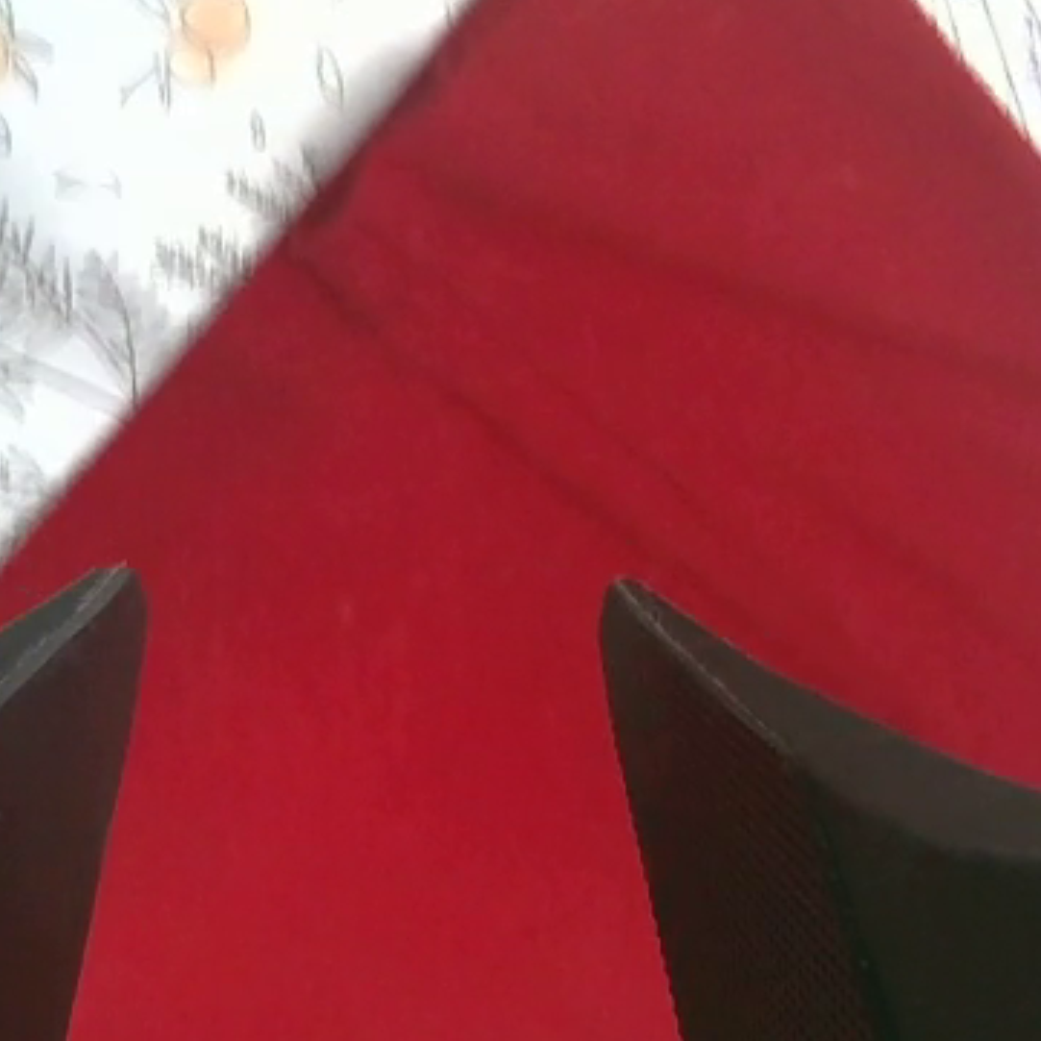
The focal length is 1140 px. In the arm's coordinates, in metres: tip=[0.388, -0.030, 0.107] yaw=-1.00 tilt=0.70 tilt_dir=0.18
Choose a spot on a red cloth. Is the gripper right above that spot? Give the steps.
Red cloth: pixel (699, 292)
Spot straight below the gripper: (234, 451)
Error right in the image ≈ 0.103 m
Error up in the image ≈ 0.030 m
Image right, in the arm's axes = (cos(yaw), sin(yaw)) = (cos(-1.00), sin(-1.00)) = (0.540, -0.841)
Image up, in the arm's axes = (-sin(yaw), cos(yaw)) = (0.841, 0.540)
Move = error right · image right + error up · image up = 0.103 · (0.540, -0.841) + 0.030 · (0.841, 0.540) = (0.081, -0.070) m
Goal = tip + move = (0.388, -0.030) + (0.081, -0.070) = (0.469, -0.100) m
Distance to move = √(0.081² + (-0.070)²) = 0.107 m
Lined up (within 0.02 m)? 0.107 ≥ 0.02, so no
